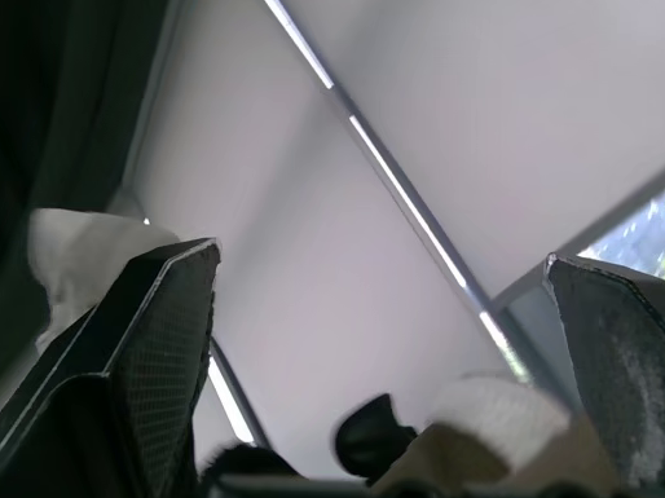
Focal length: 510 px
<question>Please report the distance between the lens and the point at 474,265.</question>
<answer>113.3 centimetres</answer>
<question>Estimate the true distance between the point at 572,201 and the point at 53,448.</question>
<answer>103.3 centimetres</answer>
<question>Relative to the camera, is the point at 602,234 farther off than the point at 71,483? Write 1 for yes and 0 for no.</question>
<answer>1</answer>
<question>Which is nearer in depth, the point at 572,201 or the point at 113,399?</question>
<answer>the point at 113,399</answer>
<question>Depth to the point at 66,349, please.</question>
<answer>6.6 centimetres</answer>
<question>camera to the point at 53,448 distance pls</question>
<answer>6.1 centimetres</answer>
